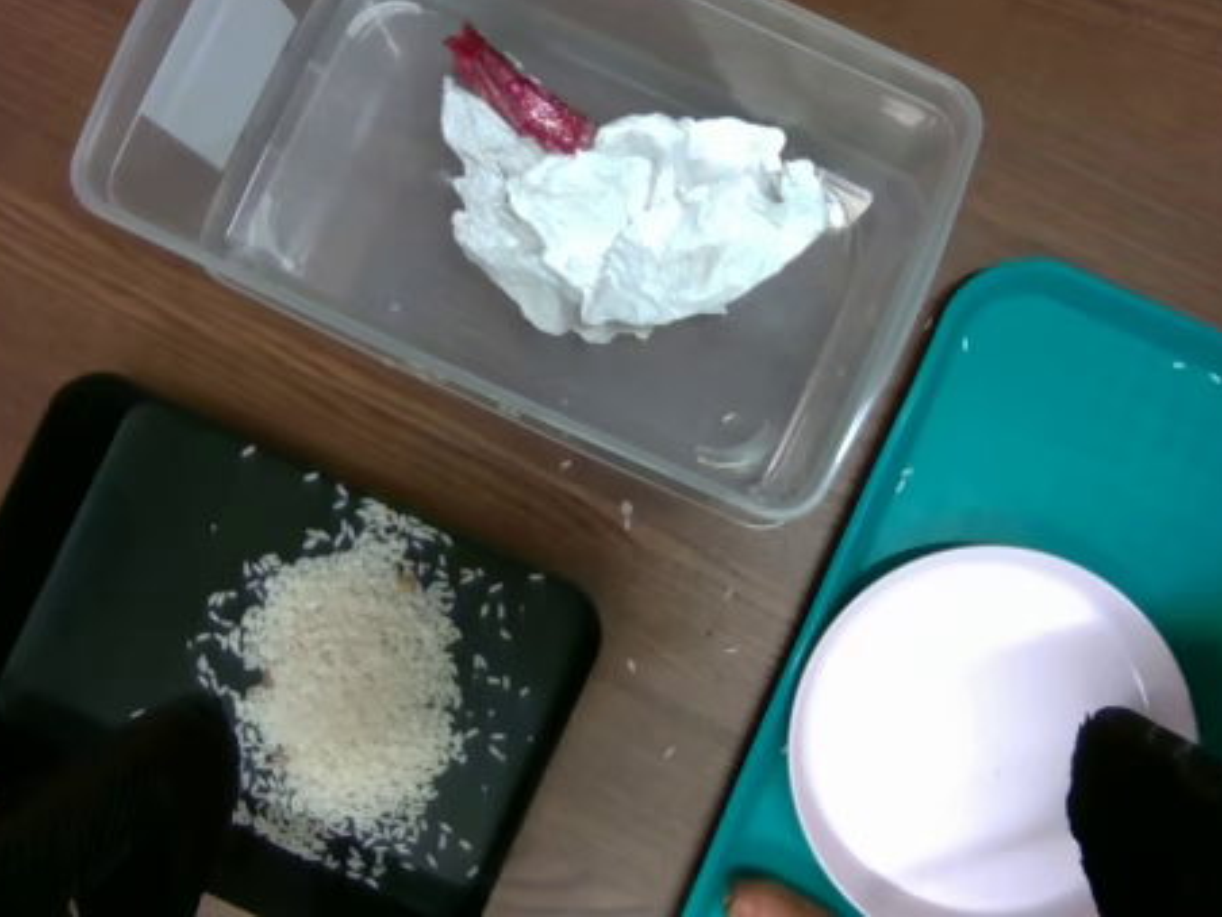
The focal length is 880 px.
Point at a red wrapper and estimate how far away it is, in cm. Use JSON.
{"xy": [536, 114], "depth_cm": 39.2}
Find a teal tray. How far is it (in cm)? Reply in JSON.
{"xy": [1120, 442], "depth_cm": 42.6}
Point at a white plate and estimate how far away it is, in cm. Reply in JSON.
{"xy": [993, 642], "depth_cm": 41.6}
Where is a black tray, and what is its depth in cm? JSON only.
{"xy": [147, 499], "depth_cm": 42.3}
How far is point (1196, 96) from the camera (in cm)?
44.3
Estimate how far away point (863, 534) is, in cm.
41.9
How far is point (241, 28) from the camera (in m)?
0.380
